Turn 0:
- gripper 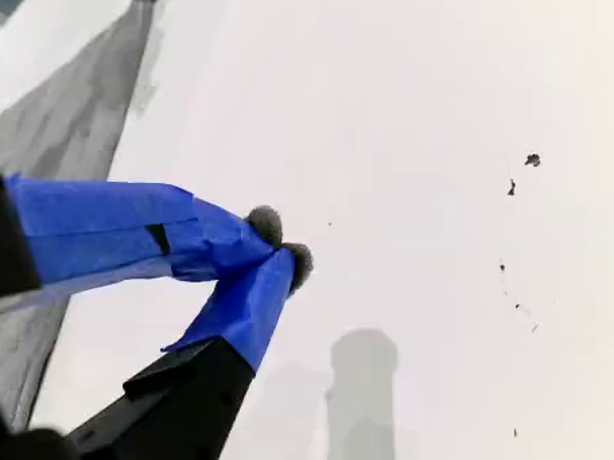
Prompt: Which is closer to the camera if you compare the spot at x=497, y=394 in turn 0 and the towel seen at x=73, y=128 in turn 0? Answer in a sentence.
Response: That's the spot at x=497, y=394 in turn 0.

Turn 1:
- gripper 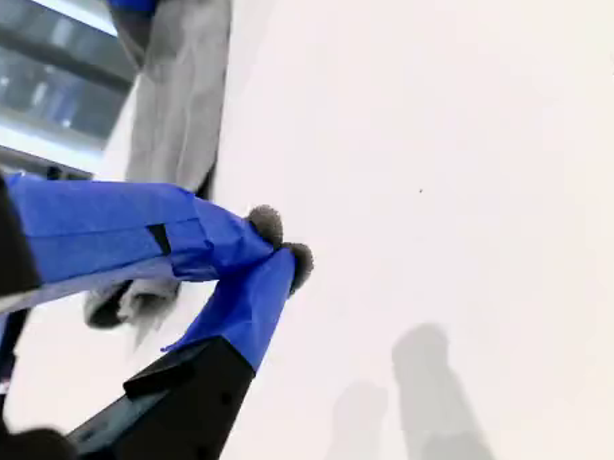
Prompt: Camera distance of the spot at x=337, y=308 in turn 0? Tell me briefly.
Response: 0.181 m.

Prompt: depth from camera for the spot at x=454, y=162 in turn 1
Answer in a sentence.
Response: It's about 0.168 m away.

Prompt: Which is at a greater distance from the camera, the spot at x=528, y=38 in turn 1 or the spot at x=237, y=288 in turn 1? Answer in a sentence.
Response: It would be the spot at x=528, y=38 in turn 1.

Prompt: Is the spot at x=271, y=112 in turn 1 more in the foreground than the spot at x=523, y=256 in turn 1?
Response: No

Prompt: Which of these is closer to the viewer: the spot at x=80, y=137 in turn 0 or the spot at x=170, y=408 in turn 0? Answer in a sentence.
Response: The nearer one is the spot at x=170, y=408 in turn 0.

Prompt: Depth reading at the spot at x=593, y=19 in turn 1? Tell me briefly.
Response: Approximately 0.137 m.

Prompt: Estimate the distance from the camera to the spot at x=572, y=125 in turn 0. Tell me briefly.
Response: Around 0.148 m.

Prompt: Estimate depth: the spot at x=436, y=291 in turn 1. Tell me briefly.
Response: Close to 0.160 m.

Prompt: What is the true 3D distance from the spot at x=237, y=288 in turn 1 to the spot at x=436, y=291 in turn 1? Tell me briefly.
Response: About 0.062 m.

